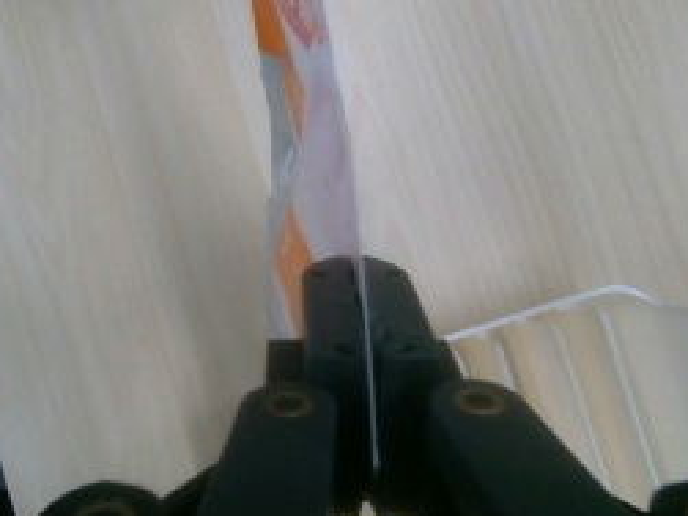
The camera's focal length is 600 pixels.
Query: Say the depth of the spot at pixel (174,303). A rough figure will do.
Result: 34 cm
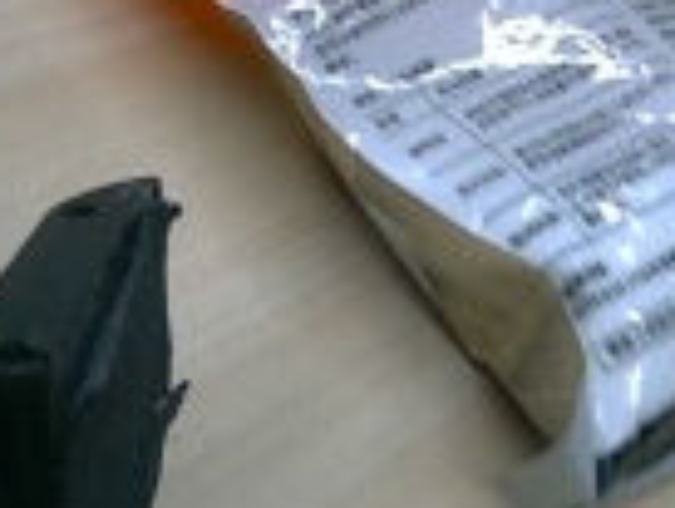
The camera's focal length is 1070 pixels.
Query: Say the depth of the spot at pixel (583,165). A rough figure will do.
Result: 17 cm
